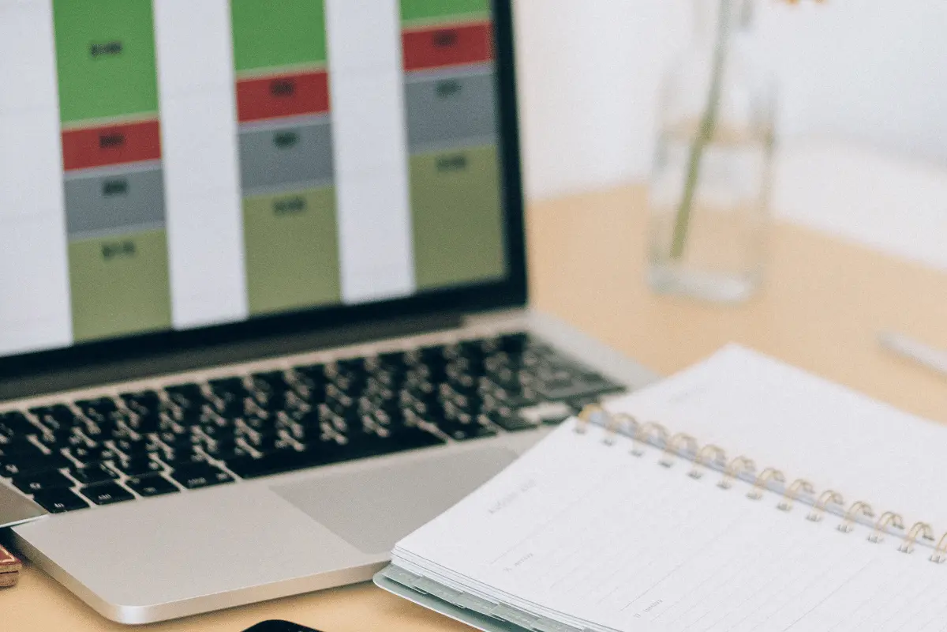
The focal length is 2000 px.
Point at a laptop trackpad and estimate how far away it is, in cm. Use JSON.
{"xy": [393, 495], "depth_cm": 77.0}
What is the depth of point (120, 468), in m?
0.775
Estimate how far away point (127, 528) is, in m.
0.735
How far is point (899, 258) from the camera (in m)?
1.062
